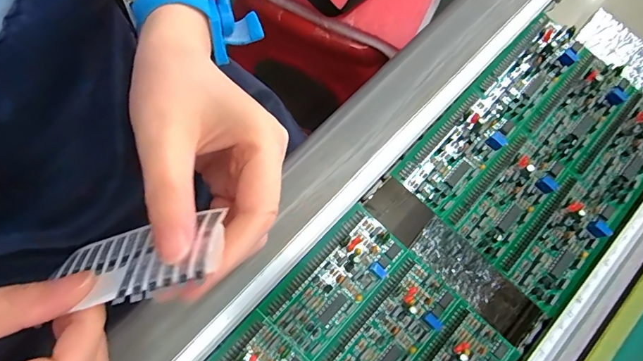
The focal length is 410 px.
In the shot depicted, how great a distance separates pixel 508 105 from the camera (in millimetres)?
267

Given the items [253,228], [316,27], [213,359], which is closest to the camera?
[253,228]

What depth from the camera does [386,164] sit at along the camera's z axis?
0.819ft

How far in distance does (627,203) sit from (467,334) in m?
0.135

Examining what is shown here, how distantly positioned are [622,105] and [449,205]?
14.0 centimetres

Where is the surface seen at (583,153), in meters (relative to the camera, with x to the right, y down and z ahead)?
(0.170, -0.017, 0.262)

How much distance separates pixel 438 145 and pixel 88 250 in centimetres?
20.1

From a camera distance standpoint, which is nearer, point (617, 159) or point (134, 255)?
point (134, 255)

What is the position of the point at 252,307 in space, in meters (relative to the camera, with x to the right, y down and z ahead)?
(-0.038, 0.070, 0.230)

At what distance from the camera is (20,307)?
165mm

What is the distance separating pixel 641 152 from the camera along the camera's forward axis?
0.862 ft

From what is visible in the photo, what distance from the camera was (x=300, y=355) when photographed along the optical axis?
0.741 ft

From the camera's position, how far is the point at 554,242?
0.247 meters

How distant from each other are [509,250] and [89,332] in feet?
0.719

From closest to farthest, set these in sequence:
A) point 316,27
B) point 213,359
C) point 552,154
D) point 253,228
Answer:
point 253,228, point 213,359, point 552,154, point 316,27

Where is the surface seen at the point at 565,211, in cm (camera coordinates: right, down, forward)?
(15.2, 1.9, 25.1)

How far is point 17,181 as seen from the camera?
1.141ft

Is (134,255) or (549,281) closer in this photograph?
(134,255)

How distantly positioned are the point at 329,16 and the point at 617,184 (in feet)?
1.442

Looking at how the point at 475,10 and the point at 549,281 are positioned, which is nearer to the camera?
the point at 549,281

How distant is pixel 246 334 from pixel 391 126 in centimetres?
14.6

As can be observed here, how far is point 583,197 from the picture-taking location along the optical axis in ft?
0.838

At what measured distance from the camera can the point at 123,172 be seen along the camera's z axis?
0.389 meters
